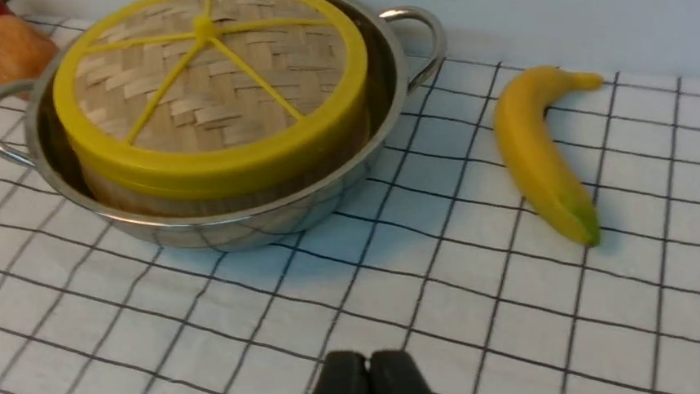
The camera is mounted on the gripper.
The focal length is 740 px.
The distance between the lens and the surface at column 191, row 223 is 18 in.
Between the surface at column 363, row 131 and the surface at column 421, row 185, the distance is 3 in.
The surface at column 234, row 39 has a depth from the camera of 20 in.
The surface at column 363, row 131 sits 20 in from the camera.
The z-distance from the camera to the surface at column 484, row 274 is 19 in.
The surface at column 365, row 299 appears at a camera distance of 19 in.
